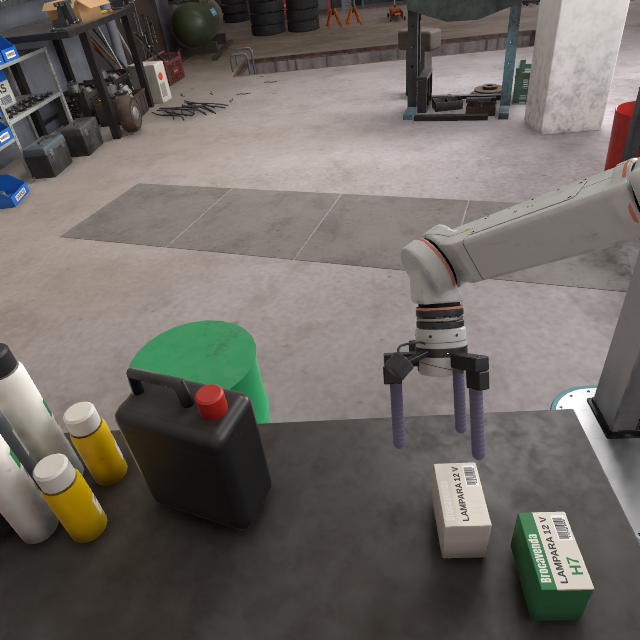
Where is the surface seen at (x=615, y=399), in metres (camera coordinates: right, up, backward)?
(0.738, -0.199, -1.293)

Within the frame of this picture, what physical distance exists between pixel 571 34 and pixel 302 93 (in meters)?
2.863

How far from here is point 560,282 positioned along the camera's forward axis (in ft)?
7.659

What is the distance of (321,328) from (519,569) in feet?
5.266

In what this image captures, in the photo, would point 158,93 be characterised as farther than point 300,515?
Yes

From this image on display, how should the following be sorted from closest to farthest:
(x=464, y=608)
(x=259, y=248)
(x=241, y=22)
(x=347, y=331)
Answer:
(x=464, y=608) < (x=347, y=331) < (x=259, y=248) < (x=241, y=22)

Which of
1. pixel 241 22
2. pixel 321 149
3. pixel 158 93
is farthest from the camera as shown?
pixel 241 22

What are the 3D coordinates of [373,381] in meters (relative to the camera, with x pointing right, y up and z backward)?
(0.202, -0.232, -1.951)

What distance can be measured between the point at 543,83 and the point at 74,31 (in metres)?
3.641

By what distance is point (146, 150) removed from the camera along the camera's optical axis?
4491 mm

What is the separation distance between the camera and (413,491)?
2.653 ft

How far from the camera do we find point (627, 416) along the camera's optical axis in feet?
4.242

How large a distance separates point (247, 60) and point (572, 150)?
4.699 meters

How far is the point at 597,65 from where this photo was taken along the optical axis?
354.3cm

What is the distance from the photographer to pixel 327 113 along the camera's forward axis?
4.853 metres

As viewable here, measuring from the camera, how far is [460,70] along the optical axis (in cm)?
567.6

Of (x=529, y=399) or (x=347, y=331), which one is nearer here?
(x=529, y=399)

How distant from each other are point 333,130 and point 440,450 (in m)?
4.008

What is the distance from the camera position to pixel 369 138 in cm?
416.9

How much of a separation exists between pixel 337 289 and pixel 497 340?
0.779 m

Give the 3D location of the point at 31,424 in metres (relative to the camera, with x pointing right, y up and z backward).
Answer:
(-0.438, -0.159, -0.786)

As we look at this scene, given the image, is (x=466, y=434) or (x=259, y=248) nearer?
(x=466, y=434)

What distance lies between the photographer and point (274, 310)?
7.821 ft
